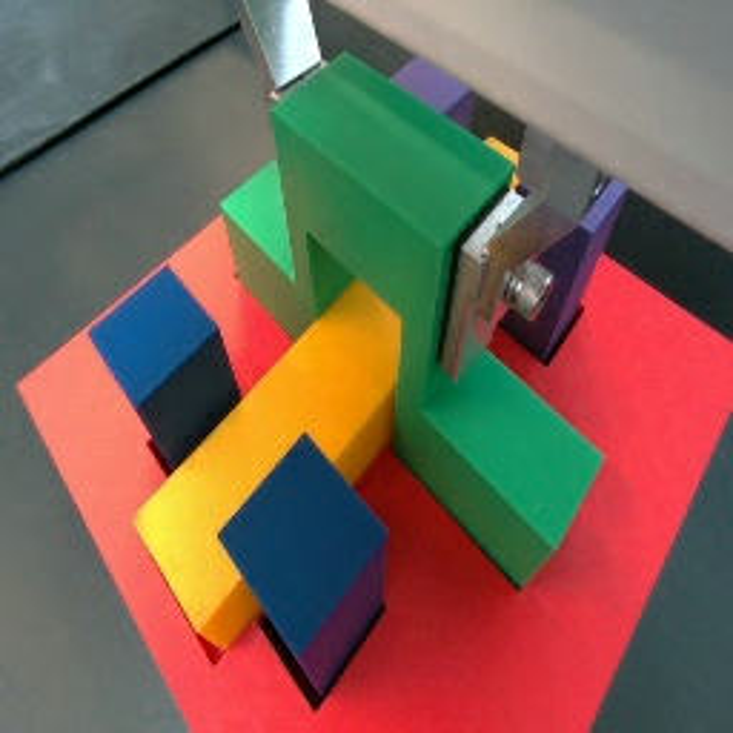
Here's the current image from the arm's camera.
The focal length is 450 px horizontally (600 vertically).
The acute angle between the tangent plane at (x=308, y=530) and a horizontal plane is 1 degree.
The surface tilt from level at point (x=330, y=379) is 1 degree.
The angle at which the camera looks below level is 56 degrees.
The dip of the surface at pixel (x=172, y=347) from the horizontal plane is 1 degree.
